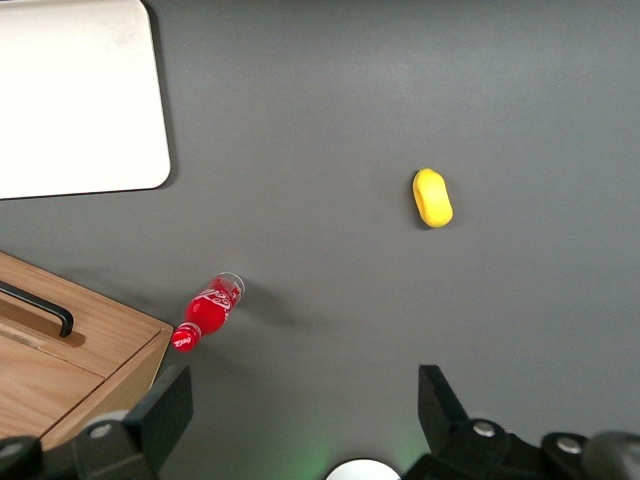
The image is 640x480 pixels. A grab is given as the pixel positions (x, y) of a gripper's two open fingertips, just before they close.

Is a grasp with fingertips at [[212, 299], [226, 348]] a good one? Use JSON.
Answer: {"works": false, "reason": "misses"}

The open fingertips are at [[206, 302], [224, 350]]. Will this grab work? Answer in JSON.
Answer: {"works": false, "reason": "misses"}

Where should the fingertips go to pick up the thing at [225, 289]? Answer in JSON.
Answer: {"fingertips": [[183, 307], [202, 356]]}

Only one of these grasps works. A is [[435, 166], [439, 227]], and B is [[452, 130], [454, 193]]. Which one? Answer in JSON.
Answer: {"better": "A", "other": "misses"}

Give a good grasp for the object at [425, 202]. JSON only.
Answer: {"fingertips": [[409, 202], [450, 192]]}

